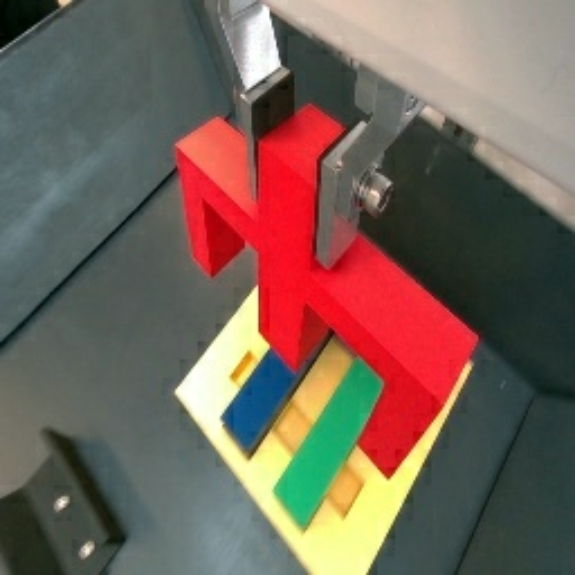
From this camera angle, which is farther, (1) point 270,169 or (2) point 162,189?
(2) point 162,189

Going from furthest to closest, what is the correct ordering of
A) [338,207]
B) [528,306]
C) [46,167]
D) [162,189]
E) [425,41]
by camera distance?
1. [162,189]
2. [46,167]
3. [528,306]
4. [338,207]
5. [425,41]

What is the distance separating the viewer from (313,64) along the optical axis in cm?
43.3

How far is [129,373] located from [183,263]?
0.432ft

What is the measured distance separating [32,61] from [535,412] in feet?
2.294

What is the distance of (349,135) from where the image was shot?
119 millimetres

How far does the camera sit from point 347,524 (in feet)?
1.081

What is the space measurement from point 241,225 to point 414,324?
0.088m

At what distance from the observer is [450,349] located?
136mm

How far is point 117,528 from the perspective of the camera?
371mm

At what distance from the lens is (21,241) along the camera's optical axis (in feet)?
1.505

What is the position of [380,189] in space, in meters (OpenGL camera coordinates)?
(0.033, 0.024, -0.116)

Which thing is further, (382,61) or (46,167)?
(46,167)

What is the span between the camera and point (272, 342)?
210 mm

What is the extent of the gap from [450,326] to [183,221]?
446 mm

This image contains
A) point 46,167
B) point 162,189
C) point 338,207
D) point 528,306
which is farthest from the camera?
point 162,189

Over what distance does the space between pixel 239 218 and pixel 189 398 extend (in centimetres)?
24.5

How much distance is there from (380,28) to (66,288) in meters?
0.529

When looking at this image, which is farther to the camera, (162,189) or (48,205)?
(162,189)

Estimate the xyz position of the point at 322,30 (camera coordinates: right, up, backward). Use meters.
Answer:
(0.010, 0.045, -0.080)

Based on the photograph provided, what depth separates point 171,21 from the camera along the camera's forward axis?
1.746ft

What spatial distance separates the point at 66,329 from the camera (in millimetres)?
467

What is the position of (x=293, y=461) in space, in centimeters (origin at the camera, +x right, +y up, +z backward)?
(1.1, -12.2, -32.5)
